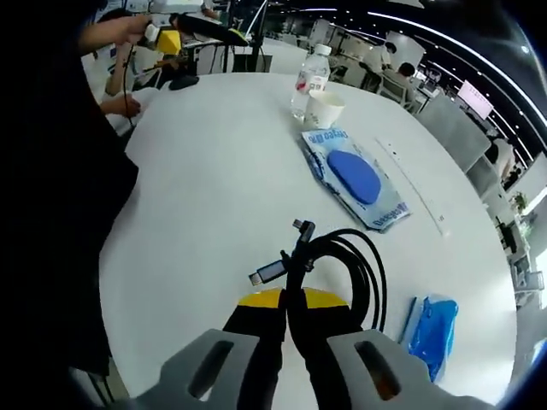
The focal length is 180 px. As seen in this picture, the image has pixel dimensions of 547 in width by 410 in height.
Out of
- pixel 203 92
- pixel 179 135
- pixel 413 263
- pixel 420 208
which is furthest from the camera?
pixel 203 92

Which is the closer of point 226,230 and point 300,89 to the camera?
point 226,230

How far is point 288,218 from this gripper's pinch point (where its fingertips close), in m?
0.113

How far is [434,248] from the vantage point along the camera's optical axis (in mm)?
262

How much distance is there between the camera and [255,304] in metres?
0.088

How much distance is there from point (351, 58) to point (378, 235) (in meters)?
5.110

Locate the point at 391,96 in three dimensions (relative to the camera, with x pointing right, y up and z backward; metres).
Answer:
(1.594, 1.738, -2.084)

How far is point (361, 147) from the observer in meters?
0.335

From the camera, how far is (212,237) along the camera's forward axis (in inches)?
7.68

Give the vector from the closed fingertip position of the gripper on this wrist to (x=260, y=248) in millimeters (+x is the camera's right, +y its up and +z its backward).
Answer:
(-44, 10, -74)

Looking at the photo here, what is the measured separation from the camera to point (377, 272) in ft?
0.699

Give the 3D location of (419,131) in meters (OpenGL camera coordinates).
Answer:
(0.614, 0.363, -0.636)

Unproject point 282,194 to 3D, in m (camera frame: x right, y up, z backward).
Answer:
(-0.009, 0.020, -0.250)

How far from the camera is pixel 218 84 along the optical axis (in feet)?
1.404

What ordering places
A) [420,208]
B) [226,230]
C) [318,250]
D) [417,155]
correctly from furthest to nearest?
[417,155], [420,208], [226,230], [318,250]

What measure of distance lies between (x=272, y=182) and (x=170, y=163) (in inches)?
6.68

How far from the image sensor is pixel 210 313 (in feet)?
0.493

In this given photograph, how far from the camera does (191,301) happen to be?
15.1 centimetres

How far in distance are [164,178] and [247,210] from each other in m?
0.142

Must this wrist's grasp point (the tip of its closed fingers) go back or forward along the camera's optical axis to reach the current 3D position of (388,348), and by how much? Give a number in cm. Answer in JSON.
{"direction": "back", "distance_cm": 8.1}

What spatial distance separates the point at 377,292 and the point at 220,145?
12.59 inches

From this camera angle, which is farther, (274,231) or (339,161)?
(339,161)

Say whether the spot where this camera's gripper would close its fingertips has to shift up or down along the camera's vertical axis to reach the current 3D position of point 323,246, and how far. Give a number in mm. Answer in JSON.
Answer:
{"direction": "up", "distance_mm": 25}

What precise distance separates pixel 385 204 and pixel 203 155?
30.8 centimetres

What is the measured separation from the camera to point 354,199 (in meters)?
0.264

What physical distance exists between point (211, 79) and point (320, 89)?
39.9cm

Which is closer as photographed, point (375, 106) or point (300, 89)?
point (300, 89)
